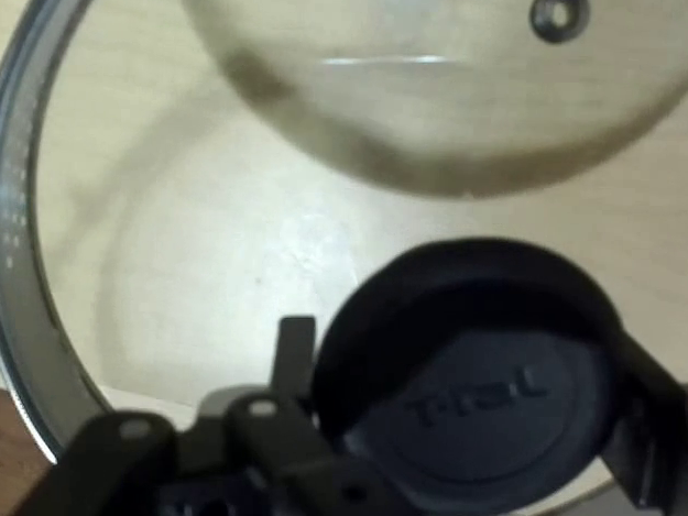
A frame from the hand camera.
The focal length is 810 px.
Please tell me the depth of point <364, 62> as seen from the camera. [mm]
Approximately 309 mm

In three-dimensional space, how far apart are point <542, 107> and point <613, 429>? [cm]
Approximately 19.0 cm

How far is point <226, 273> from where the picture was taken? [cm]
Approximately 35.0 cm

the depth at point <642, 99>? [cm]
Approximately 31.1 cm

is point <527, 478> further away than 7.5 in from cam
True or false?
False

